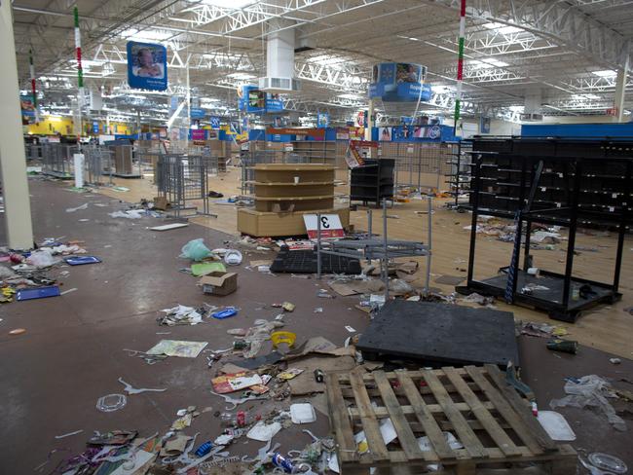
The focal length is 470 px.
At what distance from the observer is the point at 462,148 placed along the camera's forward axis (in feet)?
53.0

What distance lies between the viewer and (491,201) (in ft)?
20.8

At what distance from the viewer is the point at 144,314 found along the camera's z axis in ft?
16.3

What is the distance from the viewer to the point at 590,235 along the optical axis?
1058 centimetres

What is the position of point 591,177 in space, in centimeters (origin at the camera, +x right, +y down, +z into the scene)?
(419, -91, 722)

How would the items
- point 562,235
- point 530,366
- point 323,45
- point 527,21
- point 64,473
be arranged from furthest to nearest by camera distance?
point 323,45 → point 527,21 → point 562,235 → point 530,366 → point 64,473

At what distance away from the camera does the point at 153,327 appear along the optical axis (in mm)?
4609

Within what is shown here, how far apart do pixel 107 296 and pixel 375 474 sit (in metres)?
4.18

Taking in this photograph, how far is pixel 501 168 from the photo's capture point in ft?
19.6

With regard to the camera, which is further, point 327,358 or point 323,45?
point 323,45

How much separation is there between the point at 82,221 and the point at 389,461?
10182mm

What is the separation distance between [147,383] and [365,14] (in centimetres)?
1936

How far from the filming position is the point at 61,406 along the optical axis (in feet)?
10.3

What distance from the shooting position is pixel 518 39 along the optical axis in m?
21.9

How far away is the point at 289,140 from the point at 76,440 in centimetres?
1779

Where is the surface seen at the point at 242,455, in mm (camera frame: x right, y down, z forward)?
(-420, 1244, 2707)

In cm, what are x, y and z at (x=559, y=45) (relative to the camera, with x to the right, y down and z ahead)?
(1078, -854, 2102)

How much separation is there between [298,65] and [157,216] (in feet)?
69.5

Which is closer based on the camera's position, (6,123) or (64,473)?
(64,473)

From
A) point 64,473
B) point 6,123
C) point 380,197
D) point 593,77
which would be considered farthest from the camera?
point 593,77

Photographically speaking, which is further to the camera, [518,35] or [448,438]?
[518,35]

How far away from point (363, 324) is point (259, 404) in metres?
1.76

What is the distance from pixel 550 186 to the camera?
613cm
